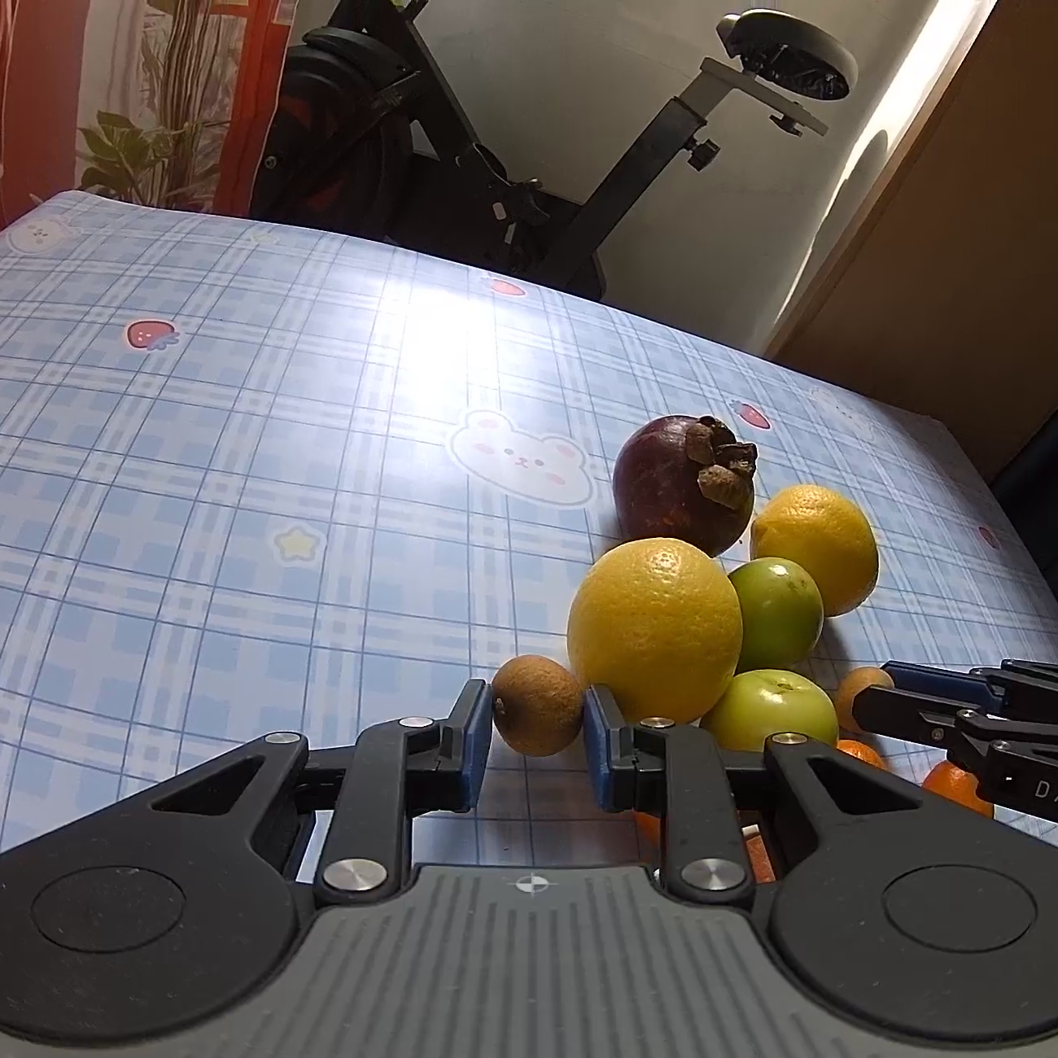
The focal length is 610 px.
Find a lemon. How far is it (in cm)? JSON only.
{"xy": [657, 611], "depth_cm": 16.8}
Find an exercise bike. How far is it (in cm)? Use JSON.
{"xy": [340, 167], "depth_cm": 87.9}
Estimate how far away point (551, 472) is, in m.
0.268
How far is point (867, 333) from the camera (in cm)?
54.6
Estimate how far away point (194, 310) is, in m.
0.256
